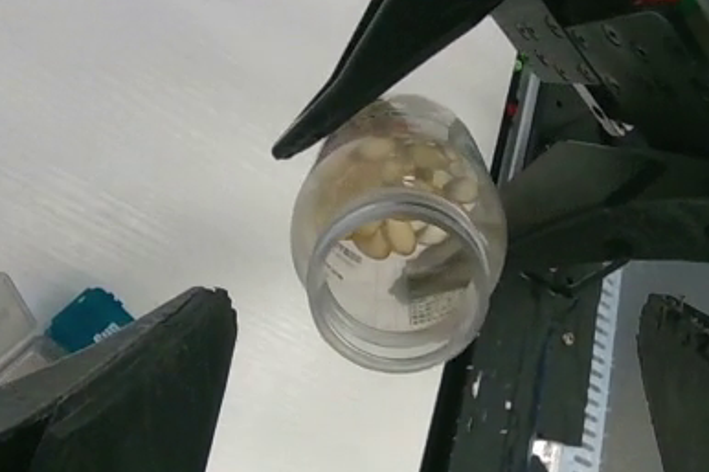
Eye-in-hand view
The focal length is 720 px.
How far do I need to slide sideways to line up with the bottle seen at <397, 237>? Left by 0.3 inches
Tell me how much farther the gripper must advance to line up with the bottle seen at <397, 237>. 0.3 inches
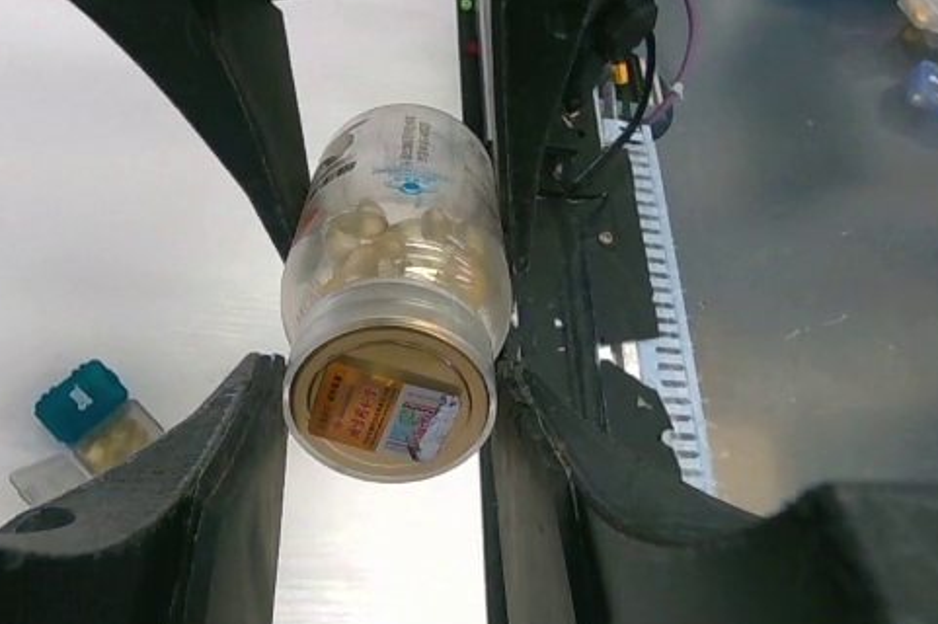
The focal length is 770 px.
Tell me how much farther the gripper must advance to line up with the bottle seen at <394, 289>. 0.2 inches
